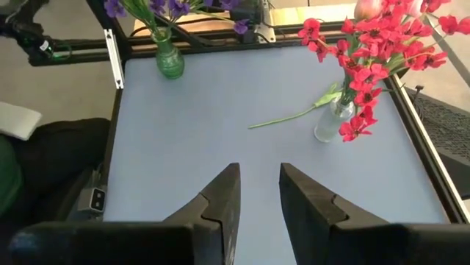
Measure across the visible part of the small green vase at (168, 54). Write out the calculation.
Physical size ≈ 6.4 cm
Opposite edges: (156, 58), (180, 52)
Size in the image = √((180 − 156)² + (58 − 52)²) = 25 px
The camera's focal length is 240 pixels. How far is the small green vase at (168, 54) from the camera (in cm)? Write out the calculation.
Distance from the camera = focal length × physical size ÷ size in the image = 240 × 6.4 ÷ 25 = 61.4 cm
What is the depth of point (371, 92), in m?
0.283
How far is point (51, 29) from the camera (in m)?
1.978
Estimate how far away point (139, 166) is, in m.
0.553
